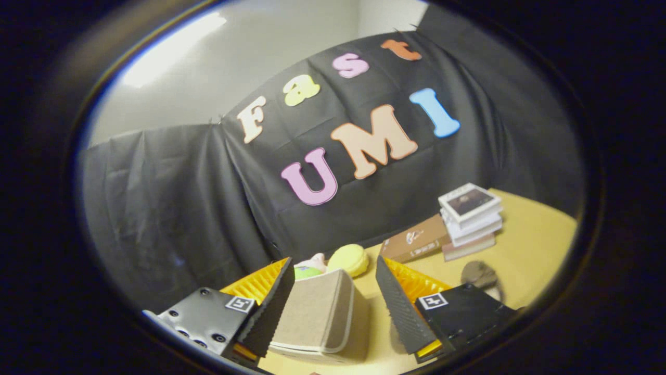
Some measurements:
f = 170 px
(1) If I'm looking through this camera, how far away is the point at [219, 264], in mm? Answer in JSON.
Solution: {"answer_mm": 731}
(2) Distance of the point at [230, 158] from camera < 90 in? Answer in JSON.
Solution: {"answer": true}
